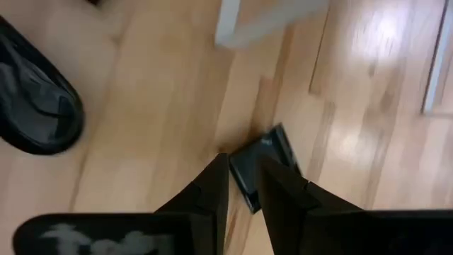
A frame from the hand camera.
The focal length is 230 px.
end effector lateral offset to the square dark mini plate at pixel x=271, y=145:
Right: 3 cm
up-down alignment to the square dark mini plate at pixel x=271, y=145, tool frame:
Down: 4 cm
